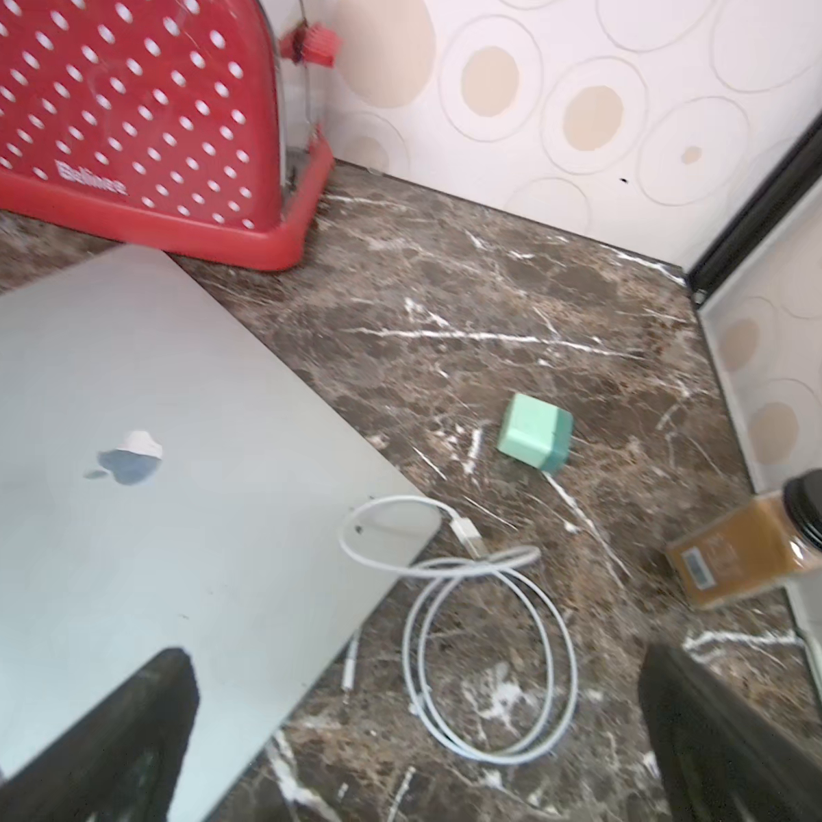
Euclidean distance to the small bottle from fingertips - 0.245 m
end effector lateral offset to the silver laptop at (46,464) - Left: 0.203 m
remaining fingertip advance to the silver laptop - 0.146 m
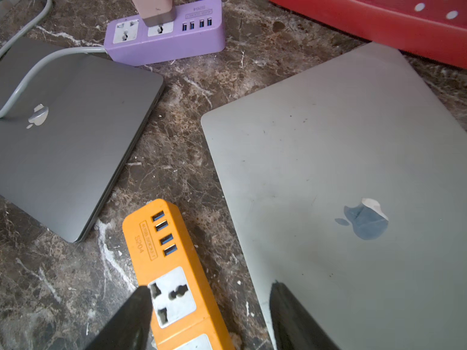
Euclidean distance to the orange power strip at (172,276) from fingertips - 0.087 m
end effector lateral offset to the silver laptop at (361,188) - Right: 0.130 m
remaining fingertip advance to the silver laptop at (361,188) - 0.094 m
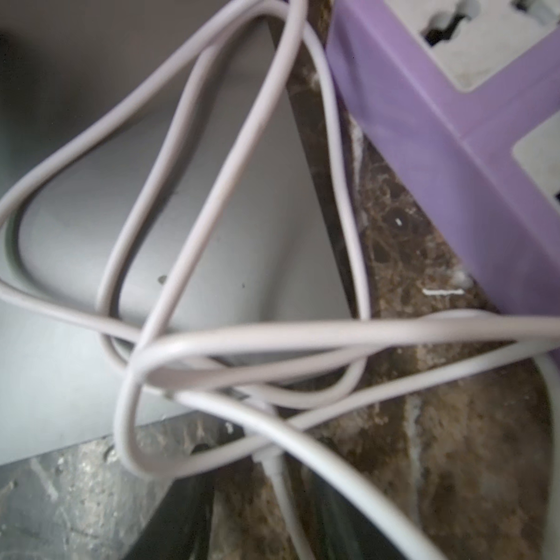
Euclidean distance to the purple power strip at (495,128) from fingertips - 0.103 m
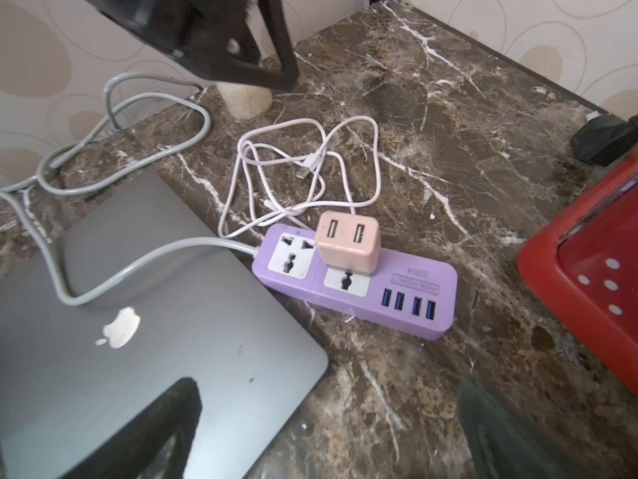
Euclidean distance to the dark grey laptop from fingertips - 0.215 m
